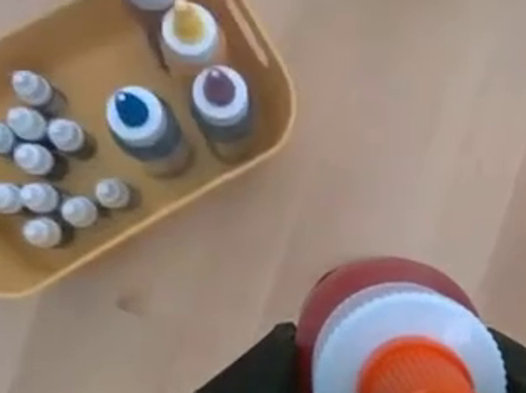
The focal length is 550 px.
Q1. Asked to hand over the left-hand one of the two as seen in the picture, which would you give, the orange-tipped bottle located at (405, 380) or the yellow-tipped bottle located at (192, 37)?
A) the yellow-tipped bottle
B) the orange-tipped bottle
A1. A)

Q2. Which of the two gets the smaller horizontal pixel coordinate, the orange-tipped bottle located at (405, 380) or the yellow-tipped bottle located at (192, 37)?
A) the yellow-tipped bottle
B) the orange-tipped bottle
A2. A)

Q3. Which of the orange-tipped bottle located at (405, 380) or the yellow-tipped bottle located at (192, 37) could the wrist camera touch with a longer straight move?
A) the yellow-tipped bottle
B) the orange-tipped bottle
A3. A)

